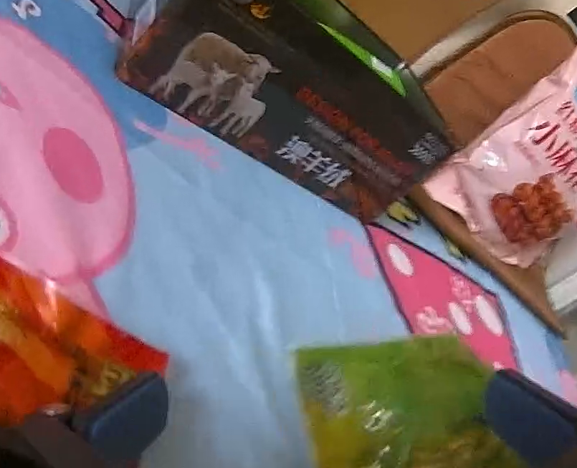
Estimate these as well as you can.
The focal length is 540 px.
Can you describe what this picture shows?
A gripper's dark fingertips reach over a light blue sheet with pink cartoon designs, with shiny packets, a dark box with sheep on it and a pink bag around them.
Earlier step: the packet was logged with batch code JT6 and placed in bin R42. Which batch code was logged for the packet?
JT6
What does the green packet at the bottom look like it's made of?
Shiny plastic film
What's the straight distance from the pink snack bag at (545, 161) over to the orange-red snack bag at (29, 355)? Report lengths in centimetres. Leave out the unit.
49.3
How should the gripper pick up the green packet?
Pinch it gently so the wrapper doesn't tear and the contents aren't crushed.
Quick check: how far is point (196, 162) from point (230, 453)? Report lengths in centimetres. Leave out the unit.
14.5
